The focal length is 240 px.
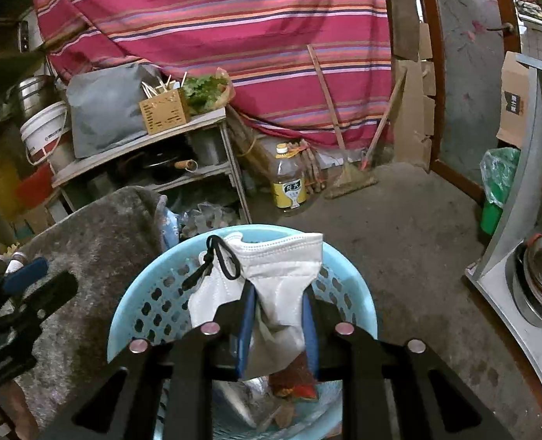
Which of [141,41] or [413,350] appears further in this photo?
[141,41]

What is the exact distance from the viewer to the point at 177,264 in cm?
27.1

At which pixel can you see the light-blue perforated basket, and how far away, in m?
[357, 288], 0.197 m

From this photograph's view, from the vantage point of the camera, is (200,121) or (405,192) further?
(405,192)

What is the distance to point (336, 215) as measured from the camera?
1100 mm

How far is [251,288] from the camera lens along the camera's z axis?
113 millimetres

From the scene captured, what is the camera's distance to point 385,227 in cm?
98.6

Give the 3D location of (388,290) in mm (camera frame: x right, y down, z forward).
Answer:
(414, 247, 746)

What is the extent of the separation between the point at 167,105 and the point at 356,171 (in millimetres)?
991

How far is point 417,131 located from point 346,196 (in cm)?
68.0

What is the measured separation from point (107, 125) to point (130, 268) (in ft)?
2.449

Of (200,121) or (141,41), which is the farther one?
(141,41)

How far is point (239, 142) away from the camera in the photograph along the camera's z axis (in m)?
1.031

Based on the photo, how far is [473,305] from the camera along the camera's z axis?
57.9 centimetres

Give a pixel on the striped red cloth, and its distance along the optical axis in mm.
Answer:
[213, 24], 808 mm

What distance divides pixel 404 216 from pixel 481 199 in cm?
53.2

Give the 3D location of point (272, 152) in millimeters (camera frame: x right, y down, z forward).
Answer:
(9, -352, 1212)

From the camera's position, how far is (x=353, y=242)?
95.0cm

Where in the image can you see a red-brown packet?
(294, 377)

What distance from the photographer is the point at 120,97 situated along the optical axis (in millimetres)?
662
